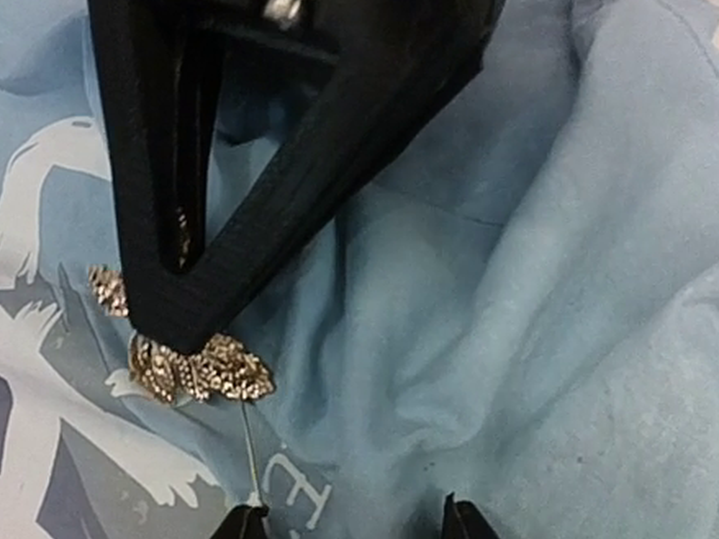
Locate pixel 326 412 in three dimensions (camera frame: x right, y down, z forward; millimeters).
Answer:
(-6, 28, 108)

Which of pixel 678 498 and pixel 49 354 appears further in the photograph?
pixel 49 354

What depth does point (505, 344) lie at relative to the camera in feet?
0.327

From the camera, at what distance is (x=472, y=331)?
10.1 cm

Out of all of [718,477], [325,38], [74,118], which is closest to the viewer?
[325,38]

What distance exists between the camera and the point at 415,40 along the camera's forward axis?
0.219 ft

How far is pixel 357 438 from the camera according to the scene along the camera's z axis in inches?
3.98

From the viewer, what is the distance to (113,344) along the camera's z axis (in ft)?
0.391

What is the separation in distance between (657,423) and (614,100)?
7.5 centimetres

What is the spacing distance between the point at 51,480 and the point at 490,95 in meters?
0.147

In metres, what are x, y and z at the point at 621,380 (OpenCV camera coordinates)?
(0.050, 0.022, 0.096)

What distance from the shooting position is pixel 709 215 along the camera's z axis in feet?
0.354

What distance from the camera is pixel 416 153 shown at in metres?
0.129

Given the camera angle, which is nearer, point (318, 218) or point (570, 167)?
point (318, 218)

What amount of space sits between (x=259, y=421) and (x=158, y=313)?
0.031m

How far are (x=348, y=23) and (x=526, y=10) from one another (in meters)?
0.098

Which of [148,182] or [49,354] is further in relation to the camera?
[49,354]

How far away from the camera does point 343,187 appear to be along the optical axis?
8.3 cm

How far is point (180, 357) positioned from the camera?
0.369ft

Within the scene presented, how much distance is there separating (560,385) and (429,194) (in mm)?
51

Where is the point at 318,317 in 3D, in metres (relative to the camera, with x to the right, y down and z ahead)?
(-0.008, 0.010, 0.113)

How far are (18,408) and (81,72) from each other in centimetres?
10.9

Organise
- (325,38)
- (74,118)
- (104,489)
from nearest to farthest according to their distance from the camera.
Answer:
1. (325,38)
2. (104,489)
3. (74,118)
